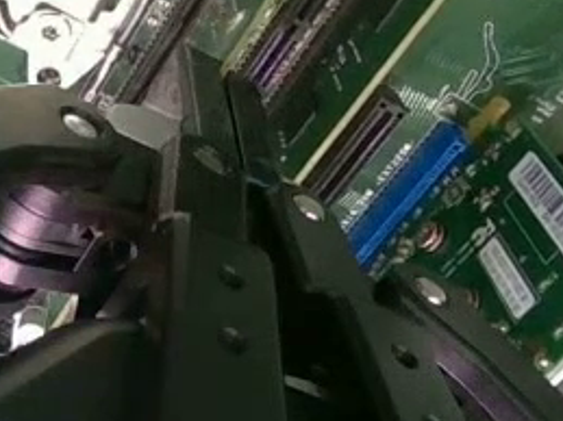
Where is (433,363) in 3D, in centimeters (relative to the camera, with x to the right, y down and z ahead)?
(1.7, 1.7, 10.5)

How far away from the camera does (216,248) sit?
0.338 feet

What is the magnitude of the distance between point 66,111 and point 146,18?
0.071 m

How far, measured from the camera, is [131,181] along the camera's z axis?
122 millimetres

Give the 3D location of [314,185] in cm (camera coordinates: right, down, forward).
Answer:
(0.7, -0.6, 20.7)

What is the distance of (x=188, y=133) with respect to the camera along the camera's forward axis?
0.138 meters

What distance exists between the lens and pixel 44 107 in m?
0.114

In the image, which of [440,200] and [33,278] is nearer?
[33,278]

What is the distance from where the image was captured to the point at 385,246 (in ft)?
0.686

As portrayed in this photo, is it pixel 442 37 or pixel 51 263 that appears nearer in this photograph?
pixel 51 263

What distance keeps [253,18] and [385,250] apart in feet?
0.208

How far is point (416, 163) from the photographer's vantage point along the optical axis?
20.9 centimetres

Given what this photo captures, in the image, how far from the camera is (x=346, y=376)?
99 mm

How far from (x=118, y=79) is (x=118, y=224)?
0.268 feet

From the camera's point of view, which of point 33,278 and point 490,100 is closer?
point 33,278

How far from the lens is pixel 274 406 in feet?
0.268

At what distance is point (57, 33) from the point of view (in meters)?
0.179

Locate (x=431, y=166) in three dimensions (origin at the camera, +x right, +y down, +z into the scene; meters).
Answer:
(0.033, -0.010, 0.203)

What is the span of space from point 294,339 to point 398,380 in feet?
0.064

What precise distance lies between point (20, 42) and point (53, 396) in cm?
12.2
